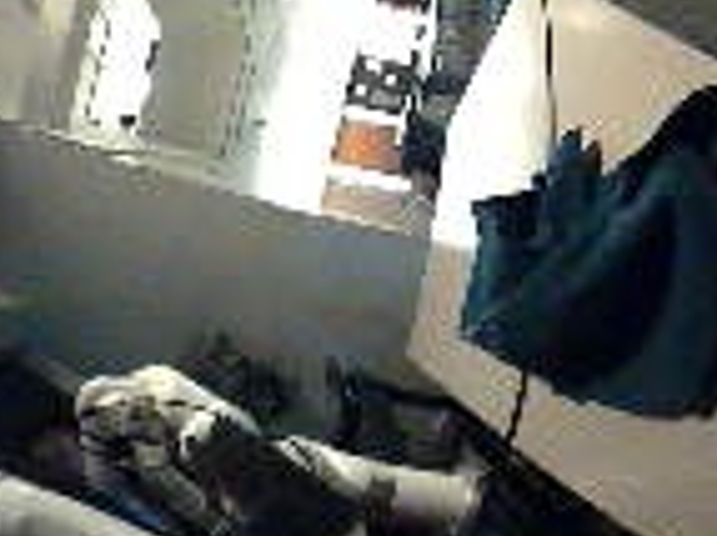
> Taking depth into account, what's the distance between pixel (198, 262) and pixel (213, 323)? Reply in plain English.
Roughly 0.4 m.
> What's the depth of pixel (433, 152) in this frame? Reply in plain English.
2.4 m.
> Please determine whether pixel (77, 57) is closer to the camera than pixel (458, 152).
Nope
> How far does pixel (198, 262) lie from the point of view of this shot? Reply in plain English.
Close to 2.2 m.
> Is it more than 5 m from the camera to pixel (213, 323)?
Nope
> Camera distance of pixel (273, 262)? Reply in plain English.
Looks like 2.2 m.
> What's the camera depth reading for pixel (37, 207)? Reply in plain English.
Maybe 2.1 m.
